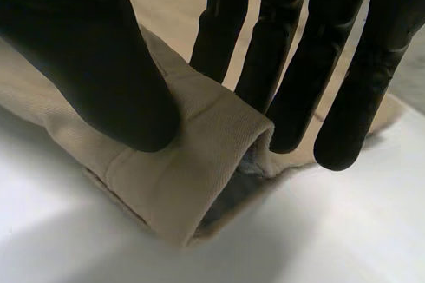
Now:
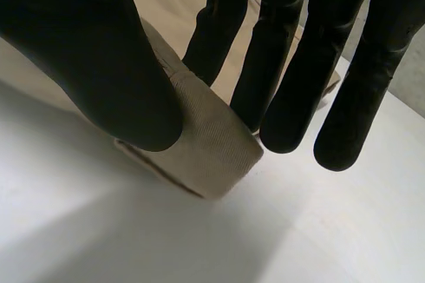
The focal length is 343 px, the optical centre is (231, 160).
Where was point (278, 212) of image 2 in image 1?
[367, 266]
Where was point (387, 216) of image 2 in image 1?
out of view
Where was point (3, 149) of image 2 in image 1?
[59, 199]
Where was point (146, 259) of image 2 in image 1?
out of view
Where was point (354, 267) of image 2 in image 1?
out of view
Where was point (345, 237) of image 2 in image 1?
out of view
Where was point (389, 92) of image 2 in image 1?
out of view
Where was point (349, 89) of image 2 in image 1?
on the gripper
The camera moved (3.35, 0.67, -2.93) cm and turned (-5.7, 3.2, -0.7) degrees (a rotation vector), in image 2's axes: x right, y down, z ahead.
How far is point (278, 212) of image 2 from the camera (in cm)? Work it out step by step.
In image 1: (367, 266)
Lens distortion: small
Without the rotation = (367, 266) rotated by (5.7, -3.2, 0.7) degrees = (341, 229)
Shift in x = 341 - 278 = 63 px
Pixels from centre = 341 - 231 = 110 px
Depth = (focal length × move right - pixels from centre × move ahead) / shift = (343 × 3.35 - 110 × (-2.93)) / 63 = (1149.05 - (-322.3)) / 63 = 1471.35 / 63 = 23.4 cm
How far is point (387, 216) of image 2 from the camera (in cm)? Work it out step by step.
In image 1: out of view, so can't triangulate
Depth by eye ≈ 29.5 cm
